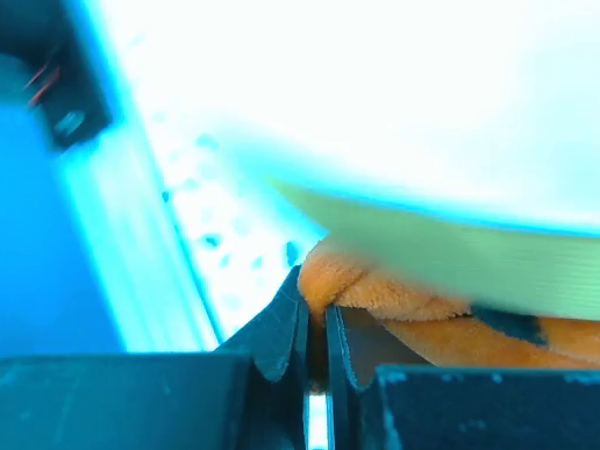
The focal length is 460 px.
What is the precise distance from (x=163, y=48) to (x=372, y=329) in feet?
1.110

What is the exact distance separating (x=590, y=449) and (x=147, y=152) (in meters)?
0.383

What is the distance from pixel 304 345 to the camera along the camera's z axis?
0.299 feet

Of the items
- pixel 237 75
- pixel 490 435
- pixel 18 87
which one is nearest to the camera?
pixel 490 435

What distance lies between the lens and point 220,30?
33.8cm

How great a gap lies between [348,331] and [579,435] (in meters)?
0.062

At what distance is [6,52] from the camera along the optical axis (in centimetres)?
37.2

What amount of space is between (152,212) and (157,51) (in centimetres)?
12.8

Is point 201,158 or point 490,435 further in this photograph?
point 201,158

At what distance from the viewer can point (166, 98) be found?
366mm

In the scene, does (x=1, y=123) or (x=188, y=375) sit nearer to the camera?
(x=188, y=375)

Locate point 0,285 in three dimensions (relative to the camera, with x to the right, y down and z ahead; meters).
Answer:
(-0.294, 0.059, 0.460)

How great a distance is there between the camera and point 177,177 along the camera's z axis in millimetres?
366

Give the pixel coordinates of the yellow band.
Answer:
(499,265)

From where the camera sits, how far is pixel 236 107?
326 mm

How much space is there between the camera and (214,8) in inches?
13.39

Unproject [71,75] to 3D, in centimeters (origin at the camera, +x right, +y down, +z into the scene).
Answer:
(-19.3, -12.7, 39.3)

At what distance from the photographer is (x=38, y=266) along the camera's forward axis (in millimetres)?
436
